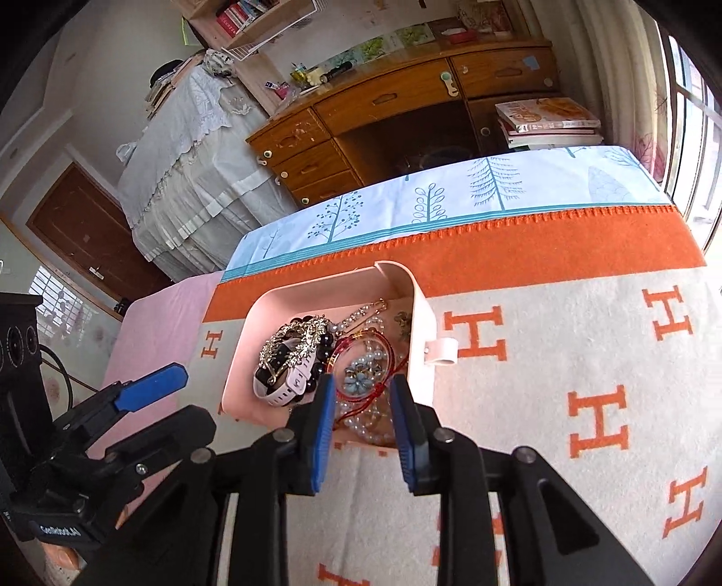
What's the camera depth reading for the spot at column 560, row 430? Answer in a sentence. The photo places the spot at column 560, row 430 at a depth of 129mm.
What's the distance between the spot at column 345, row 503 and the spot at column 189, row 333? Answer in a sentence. Going straight from the spot at column 345, row 503 to the spot at column 189, row 333 covers 714mm.
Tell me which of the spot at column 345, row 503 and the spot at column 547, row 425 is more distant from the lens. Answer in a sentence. Checking the spot at column 345, row 503 against the spot at column 547, row 425, the farther from the camera turns out to be the spot at column 345, row 503.
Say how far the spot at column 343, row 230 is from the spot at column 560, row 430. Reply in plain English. Straight-line distance, the spot at column 343, row 230 to the spot at column 560, row 430: 311mm.
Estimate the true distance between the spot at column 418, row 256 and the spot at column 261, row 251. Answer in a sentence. Measured point to point, the spot at column 418, row 256 and the spot at column 261, row 251 are 274mm apart.
